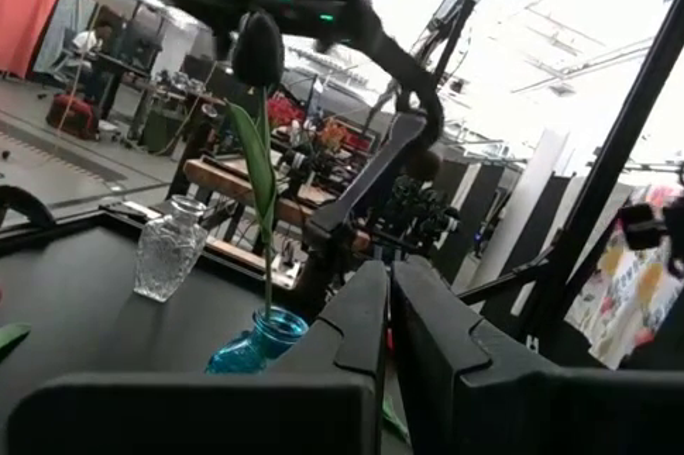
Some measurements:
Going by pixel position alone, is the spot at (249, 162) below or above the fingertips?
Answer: Above.
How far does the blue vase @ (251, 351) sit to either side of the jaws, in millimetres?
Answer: Left 85mm.
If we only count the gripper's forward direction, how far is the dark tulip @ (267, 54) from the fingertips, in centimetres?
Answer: Approx. 21.3cm.
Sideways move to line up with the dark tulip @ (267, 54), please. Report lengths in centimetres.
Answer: Left 6.4cm.
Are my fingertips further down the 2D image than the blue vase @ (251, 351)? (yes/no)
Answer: No.
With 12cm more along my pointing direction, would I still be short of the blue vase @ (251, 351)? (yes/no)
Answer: Yes.
